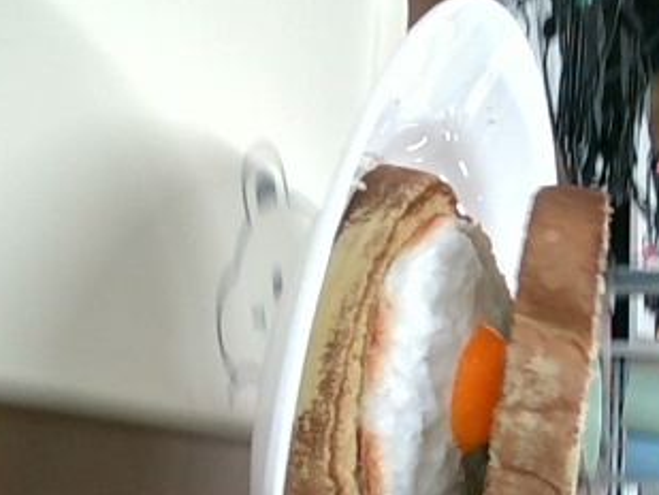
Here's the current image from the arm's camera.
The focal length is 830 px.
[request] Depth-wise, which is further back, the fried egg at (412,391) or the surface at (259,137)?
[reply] surface at (259,137)
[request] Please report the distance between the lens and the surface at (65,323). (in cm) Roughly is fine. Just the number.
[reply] 23
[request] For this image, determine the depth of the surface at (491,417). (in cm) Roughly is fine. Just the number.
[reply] 21
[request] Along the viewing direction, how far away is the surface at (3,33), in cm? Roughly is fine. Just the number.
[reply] 21
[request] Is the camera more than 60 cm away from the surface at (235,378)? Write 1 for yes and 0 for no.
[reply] 0
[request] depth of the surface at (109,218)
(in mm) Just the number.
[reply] 249
